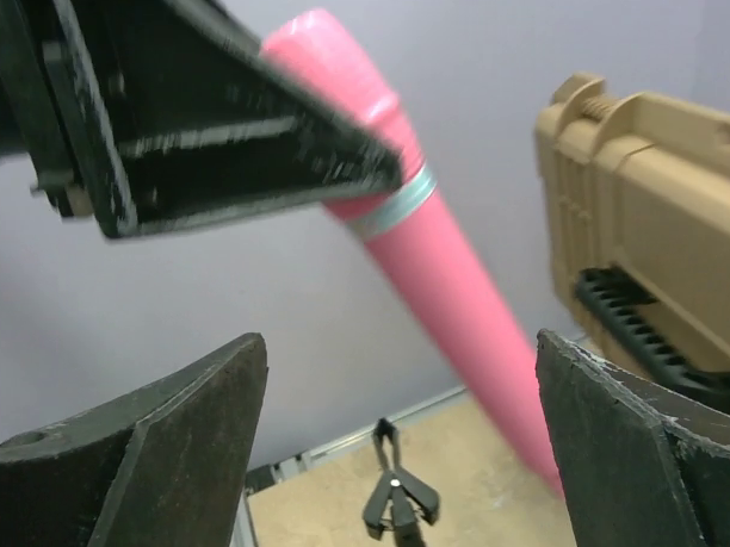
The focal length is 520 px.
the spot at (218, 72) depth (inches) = 5.6
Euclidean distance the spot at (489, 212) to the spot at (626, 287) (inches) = 13.2
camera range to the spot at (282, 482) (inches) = 25.3
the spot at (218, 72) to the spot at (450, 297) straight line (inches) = 4.1
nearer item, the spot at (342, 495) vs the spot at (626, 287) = spot at (626, 287)
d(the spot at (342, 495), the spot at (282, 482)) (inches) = 3.3
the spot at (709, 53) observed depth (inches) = 25.8
